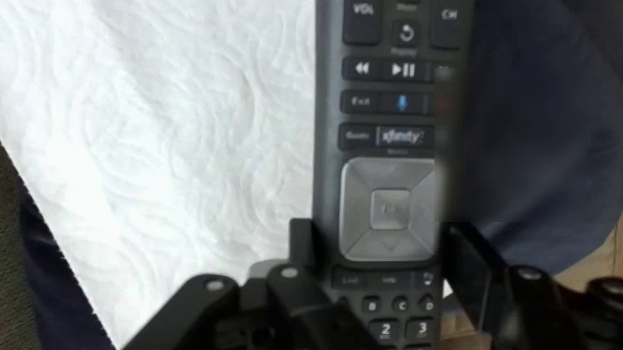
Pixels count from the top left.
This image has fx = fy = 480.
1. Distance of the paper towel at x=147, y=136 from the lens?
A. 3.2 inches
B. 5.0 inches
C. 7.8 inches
C.
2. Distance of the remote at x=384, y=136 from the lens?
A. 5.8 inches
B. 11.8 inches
A.
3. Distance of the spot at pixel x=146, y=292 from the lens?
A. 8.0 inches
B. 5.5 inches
A.
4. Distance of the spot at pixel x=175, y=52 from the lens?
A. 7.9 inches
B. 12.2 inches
A.
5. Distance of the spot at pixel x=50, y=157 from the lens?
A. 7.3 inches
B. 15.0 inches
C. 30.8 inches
A.
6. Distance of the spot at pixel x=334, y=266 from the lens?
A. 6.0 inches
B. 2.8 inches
A.
